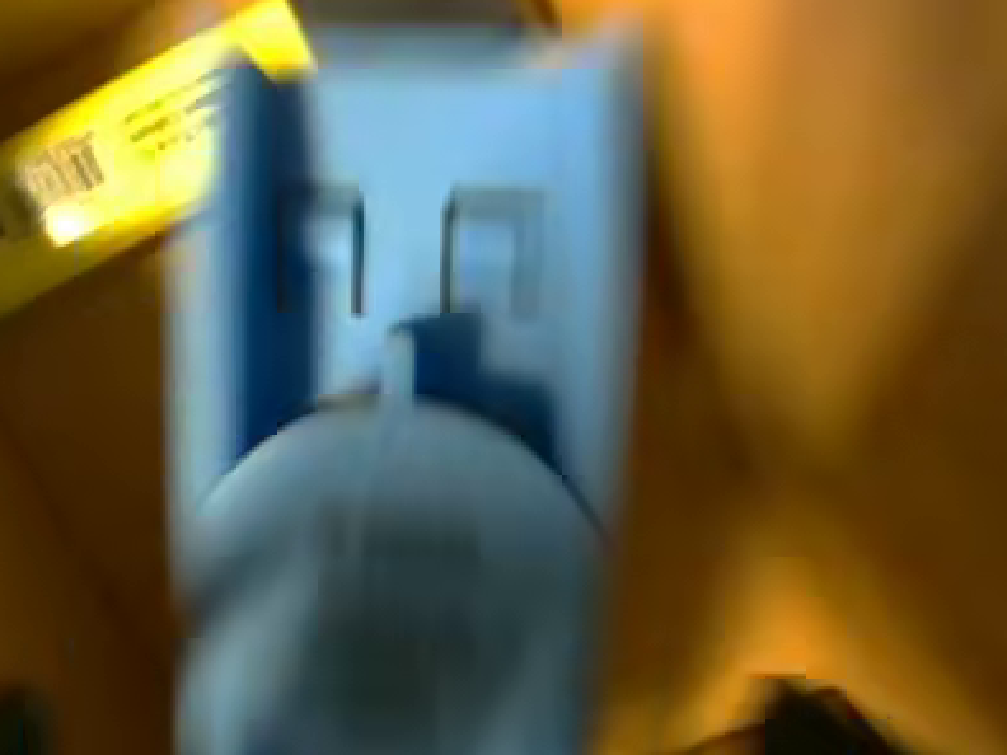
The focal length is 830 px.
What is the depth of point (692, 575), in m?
0.17
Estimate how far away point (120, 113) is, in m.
0.15
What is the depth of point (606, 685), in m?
0.18
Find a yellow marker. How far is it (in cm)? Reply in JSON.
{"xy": [90, 181], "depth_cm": 14.8}
